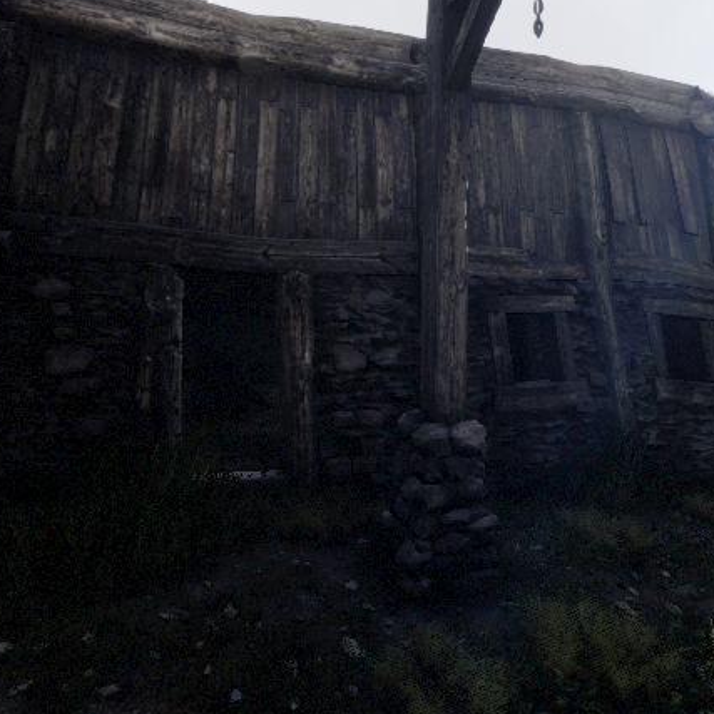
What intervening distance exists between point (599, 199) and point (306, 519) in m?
5.61

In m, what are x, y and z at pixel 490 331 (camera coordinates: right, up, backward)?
(1.69, 0.34, -6.61)

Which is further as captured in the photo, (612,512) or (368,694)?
(612,512)

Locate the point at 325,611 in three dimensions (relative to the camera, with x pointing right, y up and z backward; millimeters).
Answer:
(-198, -1693, -3940)

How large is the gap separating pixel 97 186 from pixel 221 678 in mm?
4854

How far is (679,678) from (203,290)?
832 cm

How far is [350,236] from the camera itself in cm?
635

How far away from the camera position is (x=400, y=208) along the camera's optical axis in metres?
6.49

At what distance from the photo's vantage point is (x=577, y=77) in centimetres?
716

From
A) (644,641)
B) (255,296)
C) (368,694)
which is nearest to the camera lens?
(368,694)

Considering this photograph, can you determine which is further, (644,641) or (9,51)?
(9,51)

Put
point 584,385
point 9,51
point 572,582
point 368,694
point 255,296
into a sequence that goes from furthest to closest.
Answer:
point 255,296 → point 584,385 → point 9,51 → point 572,582 → point 368,694

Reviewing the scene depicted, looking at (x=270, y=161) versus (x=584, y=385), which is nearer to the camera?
(x=270, y=161)

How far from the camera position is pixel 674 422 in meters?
7.20

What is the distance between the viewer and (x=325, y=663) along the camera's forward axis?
3.41 m

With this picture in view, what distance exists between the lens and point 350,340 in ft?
20.5

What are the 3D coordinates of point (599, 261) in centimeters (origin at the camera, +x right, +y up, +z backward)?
(332, 131, -696)

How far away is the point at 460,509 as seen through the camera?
424 cm

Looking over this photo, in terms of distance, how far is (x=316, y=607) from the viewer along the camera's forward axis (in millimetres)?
3972

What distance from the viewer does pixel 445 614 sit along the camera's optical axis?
399cm

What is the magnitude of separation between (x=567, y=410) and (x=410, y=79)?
476 centimetres

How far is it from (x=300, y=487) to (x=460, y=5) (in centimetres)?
460

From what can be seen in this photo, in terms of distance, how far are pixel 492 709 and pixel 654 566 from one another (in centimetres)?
293
